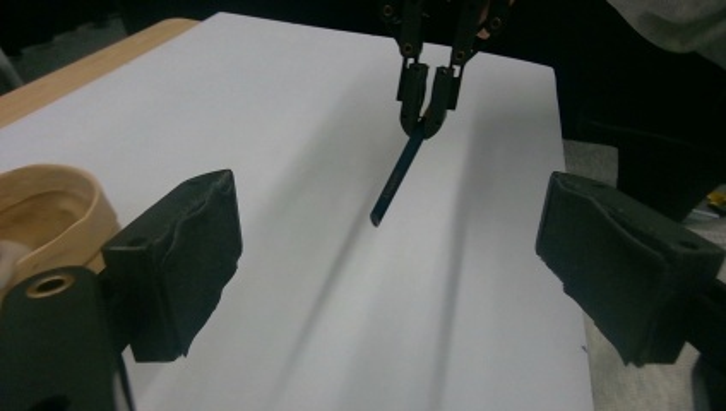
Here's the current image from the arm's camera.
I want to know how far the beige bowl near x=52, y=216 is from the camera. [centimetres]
20.3
